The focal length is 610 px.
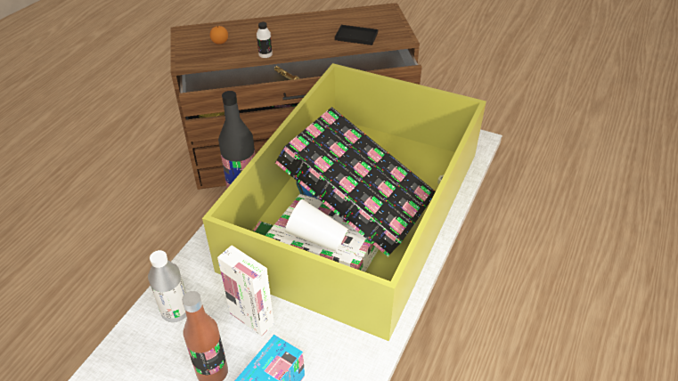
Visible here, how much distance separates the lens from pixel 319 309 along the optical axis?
122.0 centimetres

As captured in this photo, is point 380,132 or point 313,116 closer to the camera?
point 313,116

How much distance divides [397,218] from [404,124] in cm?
43.5

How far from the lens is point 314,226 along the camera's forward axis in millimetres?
1177

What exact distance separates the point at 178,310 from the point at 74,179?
1.67m

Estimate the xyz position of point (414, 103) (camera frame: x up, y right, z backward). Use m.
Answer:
(0.217, 0.189, -1.535)

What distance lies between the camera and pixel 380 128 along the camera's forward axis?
163.6cm

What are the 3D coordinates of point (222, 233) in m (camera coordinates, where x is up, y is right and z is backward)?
(-0.085, -0.229, -1.192)

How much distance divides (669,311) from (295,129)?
151.8cm

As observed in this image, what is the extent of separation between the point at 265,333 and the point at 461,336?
1.04 meters

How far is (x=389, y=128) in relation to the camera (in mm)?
1623

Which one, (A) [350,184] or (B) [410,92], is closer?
(A) [350,184]

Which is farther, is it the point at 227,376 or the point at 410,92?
the point at 410,92

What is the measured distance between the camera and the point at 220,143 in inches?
52.02

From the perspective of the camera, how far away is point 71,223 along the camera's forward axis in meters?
2.42

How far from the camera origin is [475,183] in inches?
59.12

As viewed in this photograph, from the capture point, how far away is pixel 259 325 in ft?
3.82
